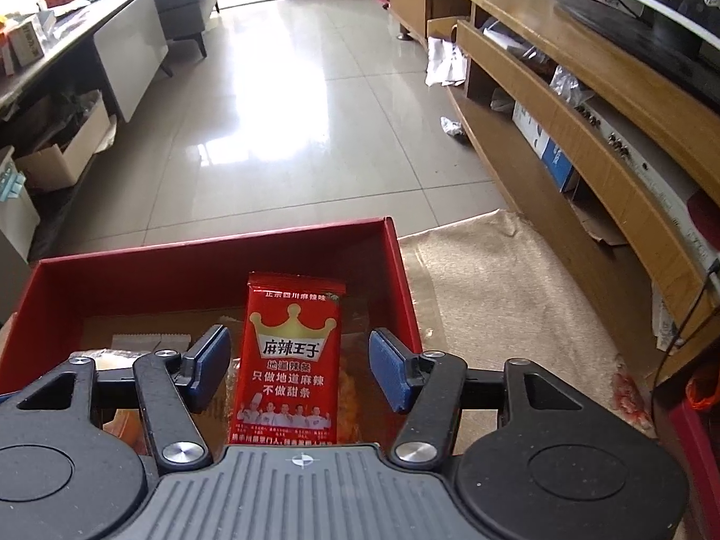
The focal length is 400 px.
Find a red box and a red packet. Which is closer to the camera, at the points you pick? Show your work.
Red box: at (198, 275), depth ≈ 27.6 cm
Red packet: at (286, 390), depth ≈ 20.6 cm
Compare the depths: 20.6 < 27.6
Closer: red packet
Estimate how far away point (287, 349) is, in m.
0.22
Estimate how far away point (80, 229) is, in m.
0.81
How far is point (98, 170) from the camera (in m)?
0.97
